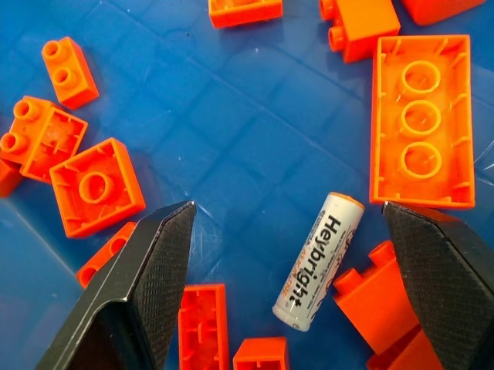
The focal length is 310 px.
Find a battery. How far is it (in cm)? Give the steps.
Pixel: (309, 280)
Edges: (288, 324), (350, 197)
Size in pixels = sqrt((350 - 288)**2 + (324 - 197)**2) = 141 px
Real size ~ 5.2 cm
Distance from the camera = focal length * real size / size in pixels = 310 * 5.2 / 141 = 11.4 cm
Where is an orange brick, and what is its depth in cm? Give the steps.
Pixel: (69, 72)
Edges: (56, 41), (82, 105)
Size in pixels = sqrt((82 - 56)**2 + (105 - 41)**2) = 69 px
Real size ~ 3.5 cm
Distance from the camera = focal length * real size / size in pixels = 310 * 3.5 / 69 = 15.7 cm
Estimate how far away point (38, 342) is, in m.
0.13
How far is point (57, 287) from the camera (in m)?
0.14
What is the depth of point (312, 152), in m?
0.13
